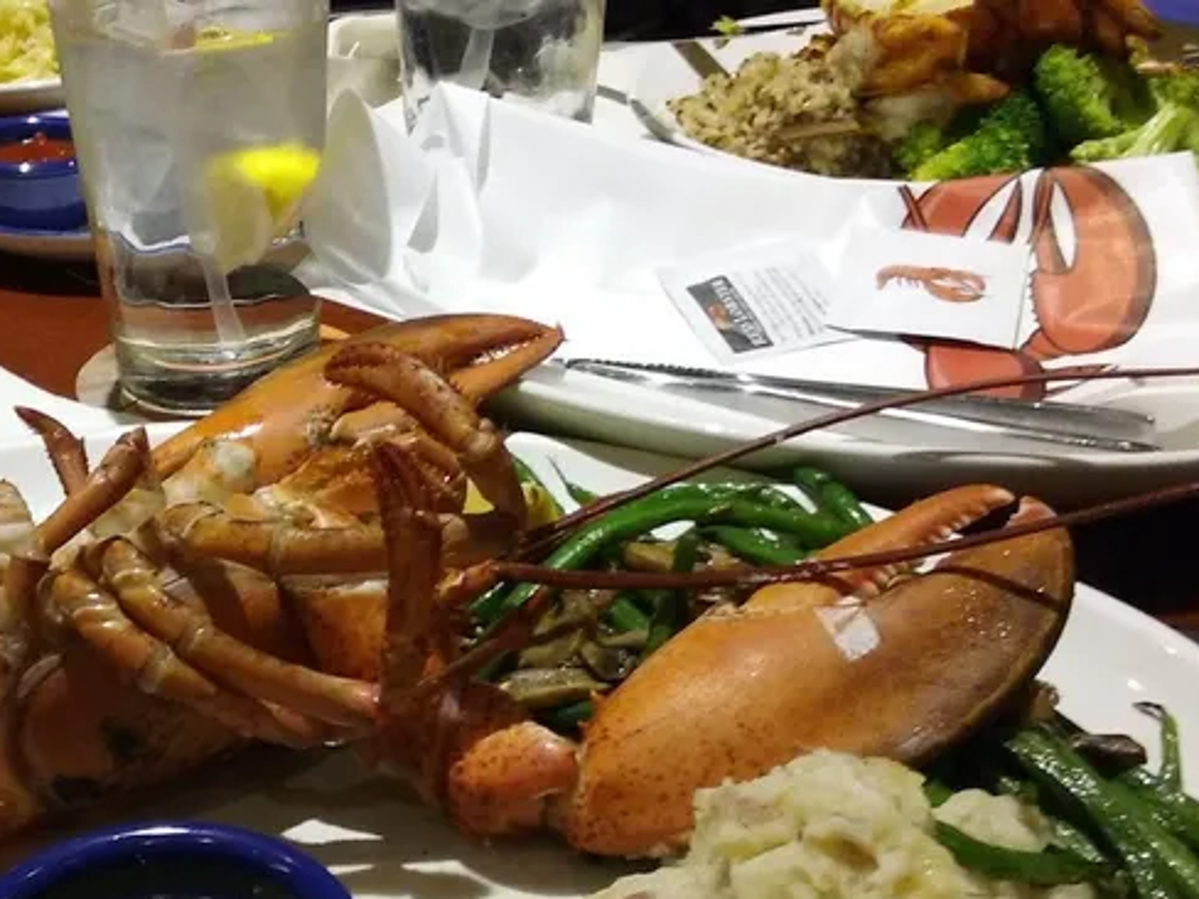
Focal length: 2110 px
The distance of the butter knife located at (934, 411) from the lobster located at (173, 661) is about 230 mm.
